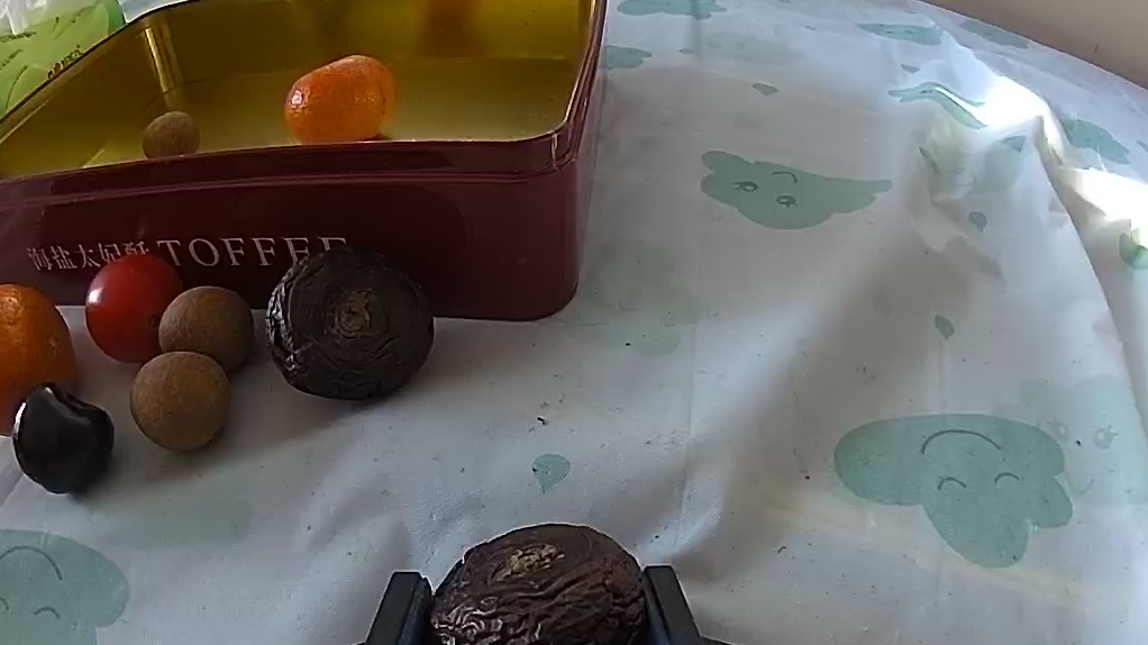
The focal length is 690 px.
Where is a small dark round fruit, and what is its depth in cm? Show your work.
Position in the image: (538, 608)
Opposite edges: (430, 615), (645, 615)
Span in pixels = 645 - 430 = 215 px
Actual span: about 3.5 cm
Distance from the camera = focal length * actual span / span in pixels = 690 * 3.5 / 215 = 11.2 cm
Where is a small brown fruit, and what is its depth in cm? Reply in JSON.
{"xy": [183, 390], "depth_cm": 14.4}
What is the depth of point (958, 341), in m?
0.17
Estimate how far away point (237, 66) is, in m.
0.30
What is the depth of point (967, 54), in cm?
29.5
